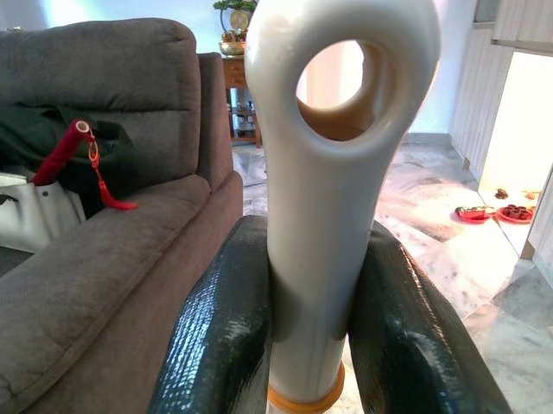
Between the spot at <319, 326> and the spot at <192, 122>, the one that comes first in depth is the spot at <319, 326>.
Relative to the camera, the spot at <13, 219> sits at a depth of 0.787 meters.
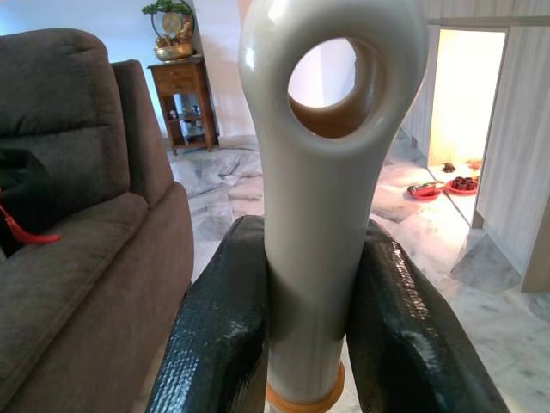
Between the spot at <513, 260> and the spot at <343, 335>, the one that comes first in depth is the spot at <343, 335>.
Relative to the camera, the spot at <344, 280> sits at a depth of 0.072 meters.
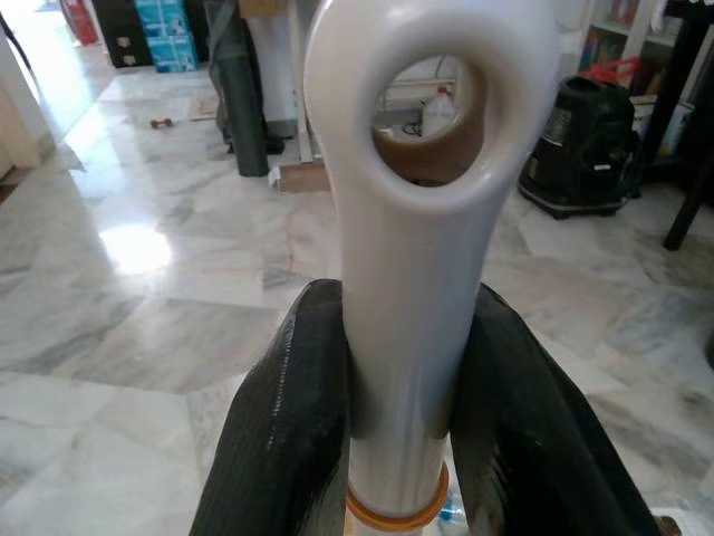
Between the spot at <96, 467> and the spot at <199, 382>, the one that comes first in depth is the spot at <96, 467>.
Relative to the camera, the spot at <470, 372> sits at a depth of 0.072 meters.
